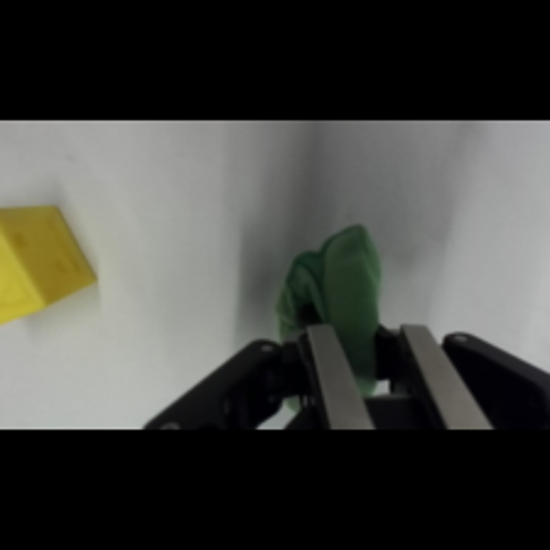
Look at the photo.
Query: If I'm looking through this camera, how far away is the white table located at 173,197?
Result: 7.5 in
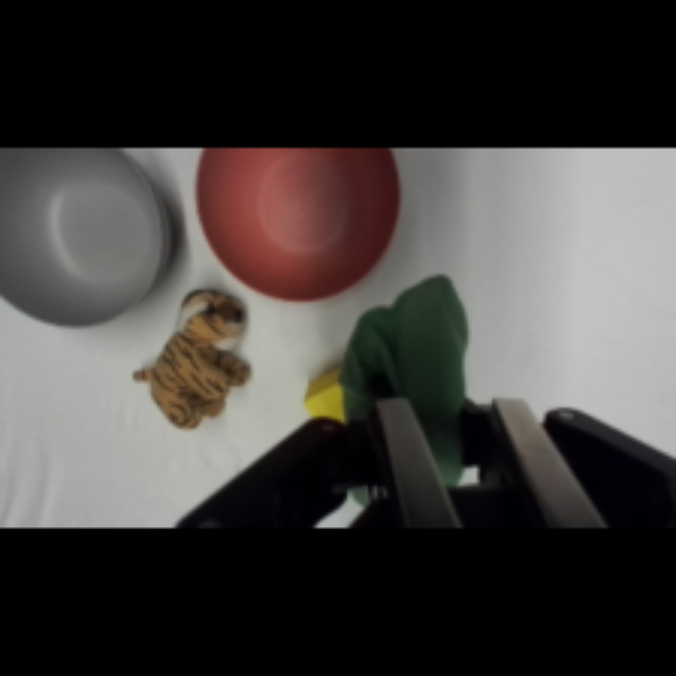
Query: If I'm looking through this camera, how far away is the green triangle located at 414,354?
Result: 5.1 in
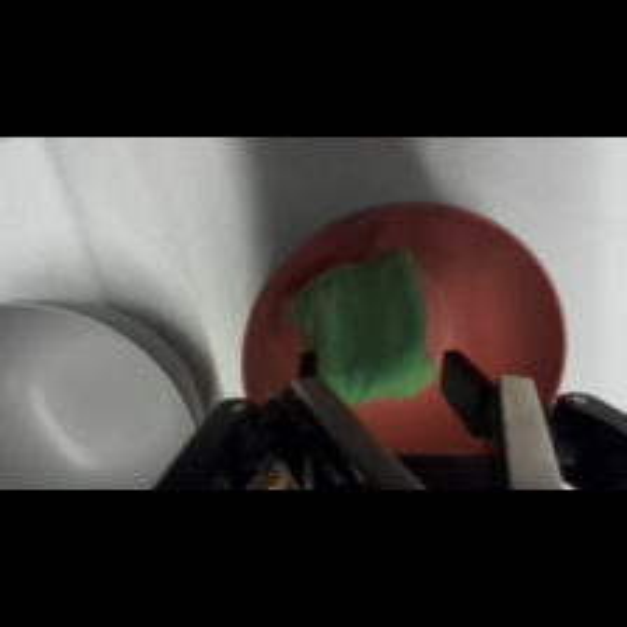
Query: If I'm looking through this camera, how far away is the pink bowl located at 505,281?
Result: 7.6 in
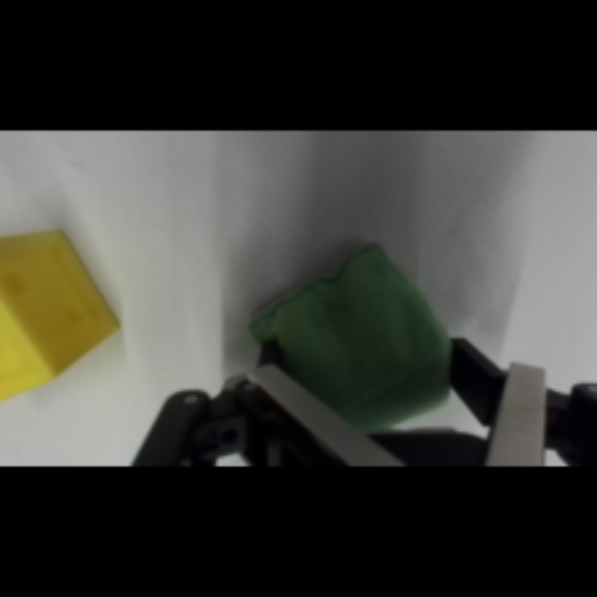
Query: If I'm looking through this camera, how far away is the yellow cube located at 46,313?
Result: 5.0 in
